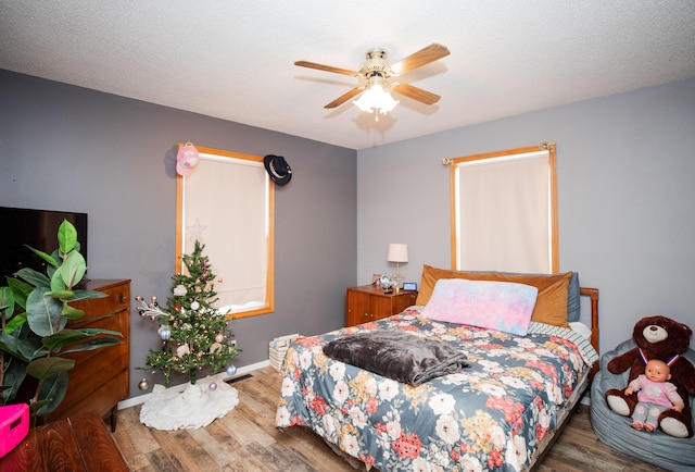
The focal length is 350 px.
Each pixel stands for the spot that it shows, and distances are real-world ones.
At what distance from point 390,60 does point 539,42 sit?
3.02 ft

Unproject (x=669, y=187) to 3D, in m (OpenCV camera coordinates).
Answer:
(2.51, -0.38, 2.75)

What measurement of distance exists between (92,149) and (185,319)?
1596mm

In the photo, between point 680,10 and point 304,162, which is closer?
point 680,10

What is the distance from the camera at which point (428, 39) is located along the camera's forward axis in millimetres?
2150

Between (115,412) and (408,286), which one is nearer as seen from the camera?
(115,412)

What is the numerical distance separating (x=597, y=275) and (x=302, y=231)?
3045 millimetres

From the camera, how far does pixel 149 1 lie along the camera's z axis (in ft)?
5.93

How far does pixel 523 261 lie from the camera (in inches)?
137

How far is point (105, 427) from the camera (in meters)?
1.23

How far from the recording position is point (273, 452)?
2.37 metres

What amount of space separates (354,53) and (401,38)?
0.34m

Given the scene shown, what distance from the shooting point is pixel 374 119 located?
12.0 ft

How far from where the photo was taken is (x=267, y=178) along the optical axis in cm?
403

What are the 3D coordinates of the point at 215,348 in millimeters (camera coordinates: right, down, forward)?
(-1169, 996, 3121)

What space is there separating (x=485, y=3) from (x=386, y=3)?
0.51 metres

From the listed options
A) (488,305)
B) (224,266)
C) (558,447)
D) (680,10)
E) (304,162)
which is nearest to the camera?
(680,10)

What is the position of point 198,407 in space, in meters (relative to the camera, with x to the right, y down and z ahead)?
(-1.23, 1.41, 2.91)

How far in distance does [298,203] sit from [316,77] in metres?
1.86

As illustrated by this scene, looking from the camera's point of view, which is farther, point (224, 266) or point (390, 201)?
point (390, 201)

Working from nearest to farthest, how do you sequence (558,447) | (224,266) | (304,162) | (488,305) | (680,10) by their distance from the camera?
(680,10)
(558,447)
(488,305)
(224,266)
(304,162)

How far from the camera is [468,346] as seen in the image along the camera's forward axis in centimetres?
250

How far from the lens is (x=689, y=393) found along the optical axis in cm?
231
